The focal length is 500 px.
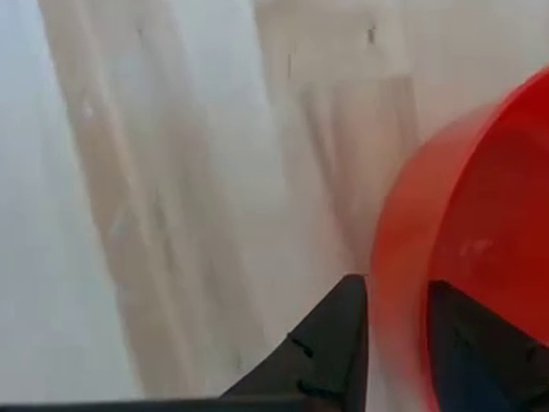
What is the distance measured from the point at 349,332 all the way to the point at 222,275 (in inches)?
2.40

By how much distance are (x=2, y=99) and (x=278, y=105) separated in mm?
60

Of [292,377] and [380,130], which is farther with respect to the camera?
[380,130]

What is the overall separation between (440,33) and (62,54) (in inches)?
3.97

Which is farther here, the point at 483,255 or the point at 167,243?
the point at 483,255

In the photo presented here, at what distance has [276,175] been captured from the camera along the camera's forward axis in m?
0.135

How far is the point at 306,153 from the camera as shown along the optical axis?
5.37 inches

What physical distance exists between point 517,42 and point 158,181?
4.75 inches

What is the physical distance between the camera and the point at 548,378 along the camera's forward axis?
0.059 meters

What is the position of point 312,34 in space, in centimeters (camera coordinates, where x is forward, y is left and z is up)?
(13.3, -1.0, 4.5)

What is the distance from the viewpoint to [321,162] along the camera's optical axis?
0.454 feet

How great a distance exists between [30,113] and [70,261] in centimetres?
3.4

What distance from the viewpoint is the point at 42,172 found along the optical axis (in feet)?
0.390

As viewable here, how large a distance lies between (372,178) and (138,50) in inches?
2.72

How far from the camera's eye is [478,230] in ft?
0.492

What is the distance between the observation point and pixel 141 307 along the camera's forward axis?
0.421ft

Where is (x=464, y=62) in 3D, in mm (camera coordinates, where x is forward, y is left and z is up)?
(149, -59, 45)

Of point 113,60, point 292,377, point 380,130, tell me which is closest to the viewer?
point 292,377

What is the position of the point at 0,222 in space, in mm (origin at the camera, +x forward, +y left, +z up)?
(118, 58, -4)

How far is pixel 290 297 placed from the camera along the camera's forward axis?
14.0 centimetres

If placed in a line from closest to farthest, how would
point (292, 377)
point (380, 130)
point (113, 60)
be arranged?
1. point (292, 377)
2. point (113, 60)
3. point (380, 130)

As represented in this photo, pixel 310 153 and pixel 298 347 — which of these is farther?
pixel 310 153

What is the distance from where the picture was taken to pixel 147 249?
0.127 metres
